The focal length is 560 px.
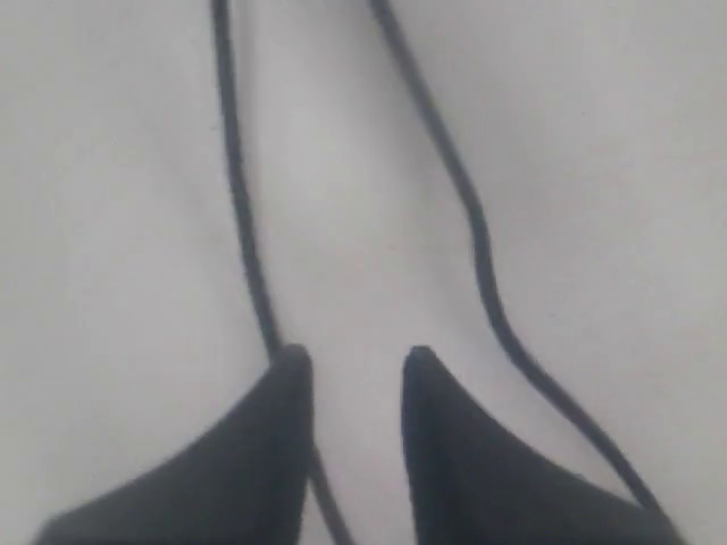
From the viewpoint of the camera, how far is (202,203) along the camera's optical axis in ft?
0.722

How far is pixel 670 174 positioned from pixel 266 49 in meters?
0.158

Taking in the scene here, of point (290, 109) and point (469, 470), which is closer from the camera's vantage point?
point (469, 470)

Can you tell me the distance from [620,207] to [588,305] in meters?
0.040

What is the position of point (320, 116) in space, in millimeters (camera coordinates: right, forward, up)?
(-15, 212, 50)

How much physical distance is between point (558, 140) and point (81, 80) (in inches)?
7.15

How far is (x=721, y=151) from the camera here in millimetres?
209

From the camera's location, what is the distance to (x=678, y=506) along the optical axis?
0.794ft

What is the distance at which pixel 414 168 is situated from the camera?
21.5cm

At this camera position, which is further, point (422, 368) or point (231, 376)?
point (231, 376)

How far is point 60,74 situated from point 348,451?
0.622 ft

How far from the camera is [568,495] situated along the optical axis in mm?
63

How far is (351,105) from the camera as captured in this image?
8.31 inches

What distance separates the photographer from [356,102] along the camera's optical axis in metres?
0.211

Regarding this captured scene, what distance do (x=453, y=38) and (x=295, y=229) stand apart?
9.3 cm

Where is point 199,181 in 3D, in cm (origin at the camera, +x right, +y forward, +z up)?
(-6.3, 21.9, 2.6)

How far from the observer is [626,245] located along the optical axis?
0.218 m

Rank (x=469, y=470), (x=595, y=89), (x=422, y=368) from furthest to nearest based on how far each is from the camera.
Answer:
(x=595, y=89) → (x=422, y=368) → (x=469, y=470)

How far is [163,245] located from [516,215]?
14.0 cm

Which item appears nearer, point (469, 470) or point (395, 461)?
point (469, 470)

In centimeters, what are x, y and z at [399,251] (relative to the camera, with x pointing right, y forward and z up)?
(1.5, 22.1, -0.2)

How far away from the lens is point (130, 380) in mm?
236

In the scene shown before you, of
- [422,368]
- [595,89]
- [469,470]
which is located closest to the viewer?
[469,470]
